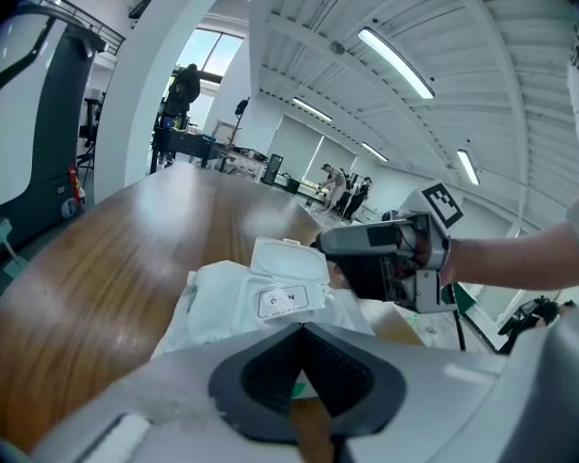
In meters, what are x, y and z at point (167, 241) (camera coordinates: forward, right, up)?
(0.215, -0.187, -0.014)

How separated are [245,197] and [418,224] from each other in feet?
1.691

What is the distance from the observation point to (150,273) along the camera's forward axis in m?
0.156

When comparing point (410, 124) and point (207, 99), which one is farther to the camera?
point (207, 99)

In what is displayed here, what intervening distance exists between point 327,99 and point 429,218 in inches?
182.15

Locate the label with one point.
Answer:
(282, 301)

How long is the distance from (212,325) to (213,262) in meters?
0.139

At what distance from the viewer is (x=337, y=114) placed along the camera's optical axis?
150.77 inches

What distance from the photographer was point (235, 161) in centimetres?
520.1

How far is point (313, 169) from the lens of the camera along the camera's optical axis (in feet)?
18.098

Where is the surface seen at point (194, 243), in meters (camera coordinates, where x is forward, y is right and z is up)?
(0.240, -0.152, -0.019)

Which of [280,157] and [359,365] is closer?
[359,365]

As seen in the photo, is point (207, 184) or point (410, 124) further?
point (410, 124)

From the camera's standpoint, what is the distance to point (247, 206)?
48.5 centimetres

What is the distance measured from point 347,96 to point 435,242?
4212 millimetres

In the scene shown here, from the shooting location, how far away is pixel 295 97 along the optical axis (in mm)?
3592

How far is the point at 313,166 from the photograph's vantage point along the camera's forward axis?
5493mm

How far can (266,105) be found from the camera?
14.950ft
